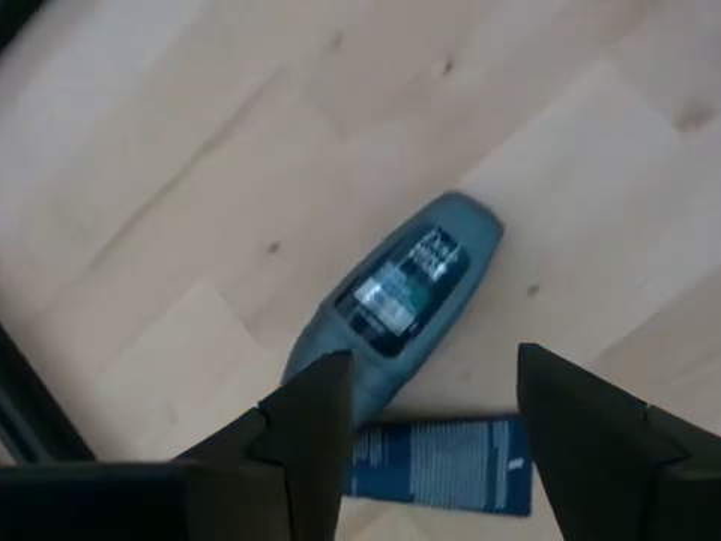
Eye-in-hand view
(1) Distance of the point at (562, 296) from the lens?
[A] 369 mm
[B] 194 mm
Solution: [B]
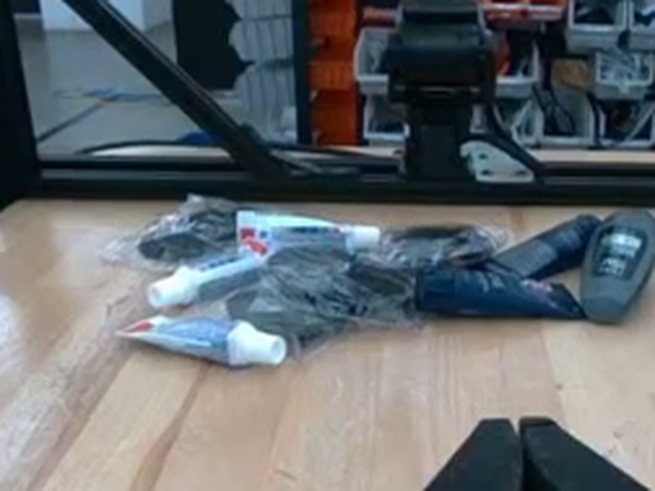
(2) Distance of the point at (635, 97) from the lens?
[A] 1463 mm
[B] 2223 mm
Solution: [B]
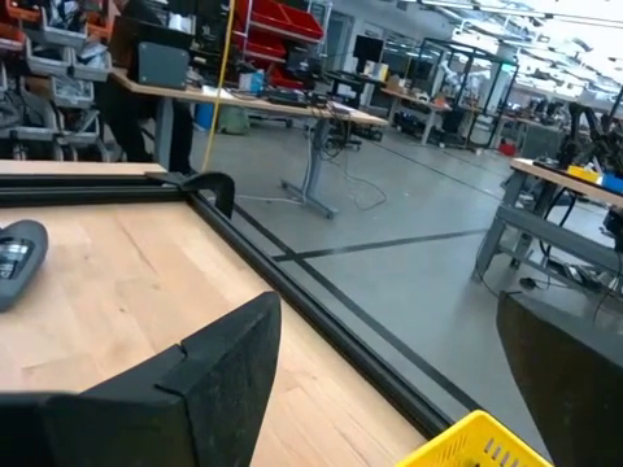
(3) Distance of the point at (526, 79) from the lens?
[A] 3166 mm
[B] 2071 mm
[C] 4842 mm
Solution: [C]
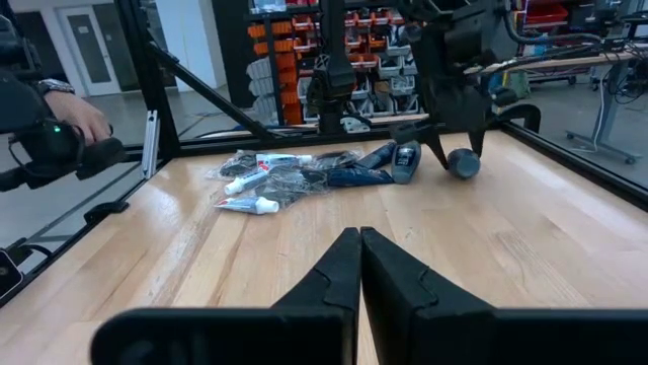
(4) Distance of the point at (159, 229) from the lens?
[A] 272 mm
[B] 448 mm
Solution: [B]
